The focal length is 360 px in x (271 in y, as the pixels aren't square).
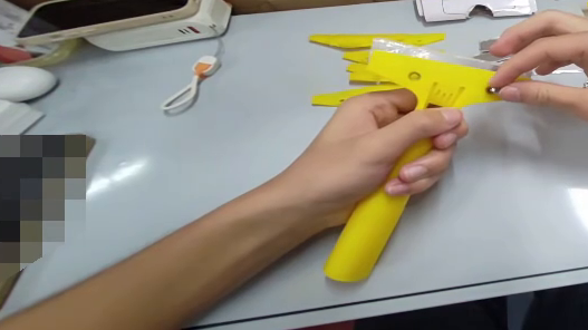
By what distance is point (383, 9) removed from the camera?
1.284ft

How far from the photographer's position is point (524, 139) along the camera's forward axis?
247mm

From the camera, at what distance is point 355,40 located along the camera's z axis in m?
0.376

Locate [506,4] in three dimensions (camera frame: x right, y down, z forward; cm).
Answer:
(17.5, -20.7, 29.3)

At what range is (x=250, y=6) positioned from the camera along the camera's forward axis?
18.54 inches

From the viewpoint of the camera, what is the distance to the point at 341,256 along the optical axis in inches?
10.04

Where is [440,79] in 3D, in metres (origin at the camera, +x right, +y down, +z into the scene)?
(0.071, -0.063, 0.202)

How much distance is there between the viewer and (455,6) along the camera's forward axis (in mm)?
317

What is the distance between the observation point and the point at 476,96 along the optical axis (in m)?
0.199

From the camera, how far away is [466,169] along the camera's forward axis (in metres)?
0.259

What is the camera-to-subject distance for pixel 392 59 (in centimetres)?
20.6
